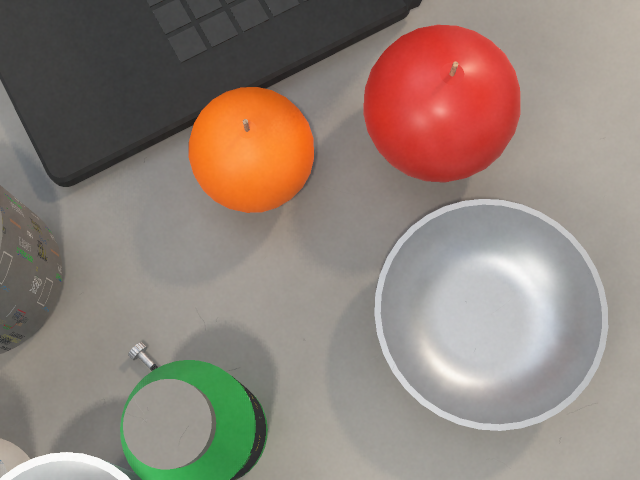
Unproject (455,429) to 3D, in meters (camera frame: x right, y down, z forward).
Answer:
(0.068, 0.095, 0.424)

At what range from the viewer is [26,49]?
1.508 ft

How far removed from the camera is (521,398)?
1.361 ft

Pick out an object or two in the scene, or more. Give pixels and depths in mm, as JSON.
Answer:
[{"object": "bottle", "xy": [192, 424], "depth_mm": 286}, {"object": "bolt", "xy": [142, 355], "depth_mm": 426}]

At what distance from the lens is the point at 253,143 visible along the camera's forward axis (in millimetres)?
399

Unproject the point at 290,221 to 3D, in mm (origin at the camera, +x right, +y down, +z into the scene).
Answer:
(-16, -10, 450)

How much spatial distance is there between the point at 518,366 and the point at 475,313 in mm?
34

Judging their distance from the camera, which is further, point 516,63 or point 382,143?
point 516,63

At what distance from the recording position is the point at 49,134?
1.470ft

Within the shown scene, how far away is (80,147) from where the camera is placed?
44.6cm

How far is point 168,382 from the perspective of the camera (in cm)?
28.9

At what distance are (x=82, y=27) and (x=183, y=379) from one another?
0.239 meters

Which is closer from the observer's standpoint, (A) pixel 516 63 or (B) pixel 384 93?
(B) pixel 384 93

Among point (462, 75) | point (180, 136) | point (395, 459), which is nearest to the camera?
point (462, 75)

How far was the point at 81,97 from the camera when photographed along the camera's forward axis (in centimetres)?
45.3

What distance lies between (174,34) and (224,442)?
0.803 feet

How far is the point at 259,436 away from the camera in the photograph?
365mm

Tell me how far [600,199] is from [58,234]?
28.9 centimetres
